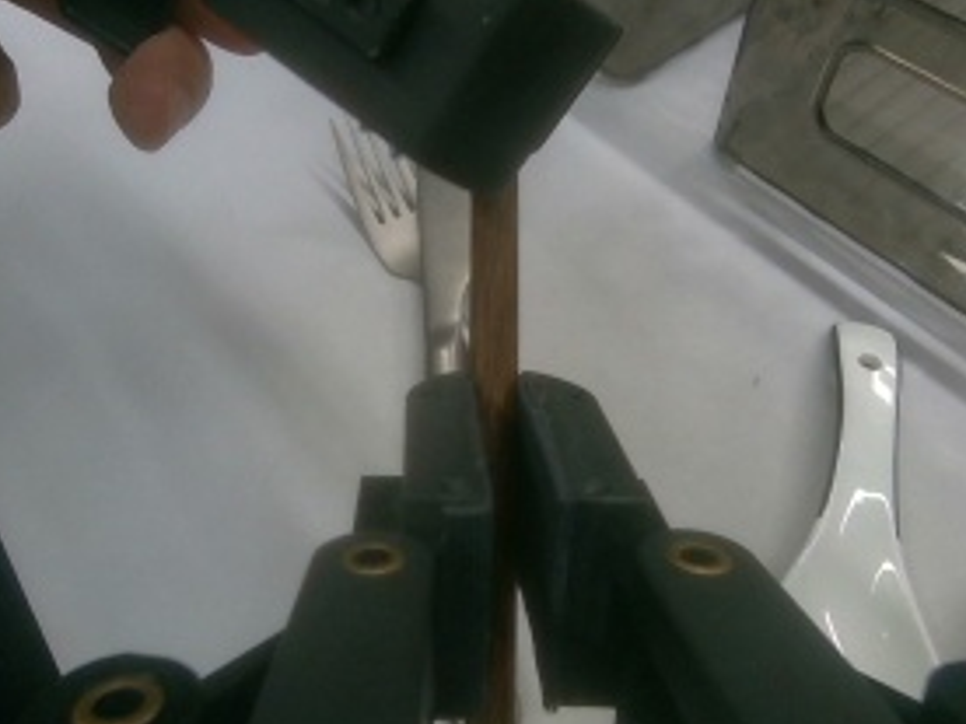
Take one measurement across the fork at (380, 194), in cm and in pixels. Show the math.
Physical span ≈ 2.3 cm
Opposite edges: (351, 202), (415, 185)
Span in the image = √((415 − 351)² + (202 − 185)²) = 66 px
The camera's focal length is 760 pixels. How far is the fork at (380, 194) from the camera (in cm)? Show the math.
Depth = focal length × physical span / span in the image = 760 × 2.3 / 66 = 26.5 cm
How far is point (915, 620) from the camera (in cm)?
17.3
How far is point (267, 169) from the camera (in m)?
0.285
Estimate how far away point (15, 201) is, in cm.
29.3
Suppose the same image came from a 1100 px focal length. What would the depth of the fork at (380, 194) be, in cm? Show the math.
Depth = focal length × physical span / span in the image = 1100 × 2.3 / 66 = 38.3 cm
